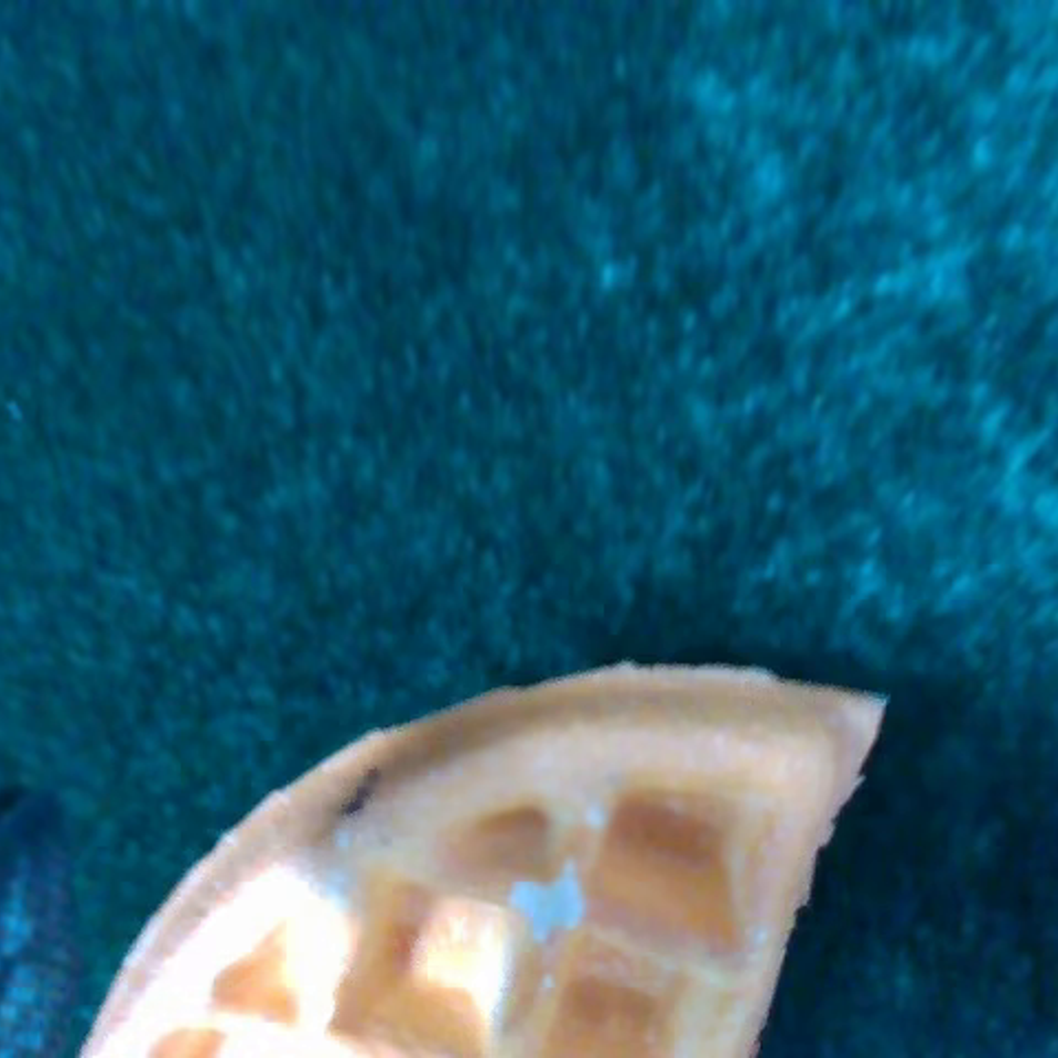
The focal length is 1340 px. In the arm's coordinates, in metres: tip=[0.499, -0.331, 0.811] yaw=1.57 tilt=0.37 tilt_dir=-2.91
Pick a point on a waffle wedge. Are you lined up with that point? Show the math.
Waffle wedge: at (514, 904)
Going straight down, the gripper lands at: (574, 788)
Gap right in the picture ≈ -0.007 m
Gap up in the picture ≈ -0.013 m
Picture right, in the arm's axes = (cos(yaw), sin(yaw)) = (cos(1.57), sin(1.57)) = (0.001, 1.000)
Picture up, in the arm's axes = (-sin(yaw), cos(yaw)) = (-1.000, 0.001)
Move = gap right * picture right + gap up * picture up = -0.007 * (0.001, 1.000) + (-0.013) * (-1.000, 0.001) = (0.013, -0.007) m
Goal = tip + move = (0.499, -0.331) + (0.013, -0.007) = (0.512, -0.338) m
Distance to move = sqrt(0.013^2 + (-0.007)^2) = 0.015 m
Lined up (within 0.02 m)? 0.015 < 0.02, so yes
